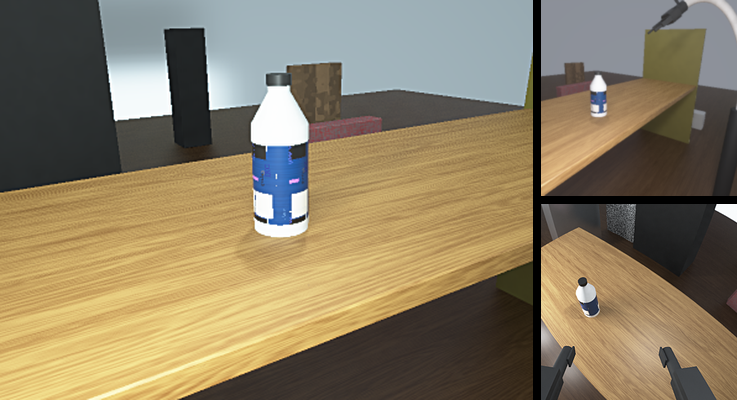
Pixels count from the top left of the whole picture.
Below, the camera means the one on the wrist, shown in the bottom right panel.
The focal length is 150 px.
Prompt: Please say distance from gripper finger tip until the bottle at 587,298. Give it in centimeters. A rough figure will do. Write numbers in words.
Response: thirty-five centimetres

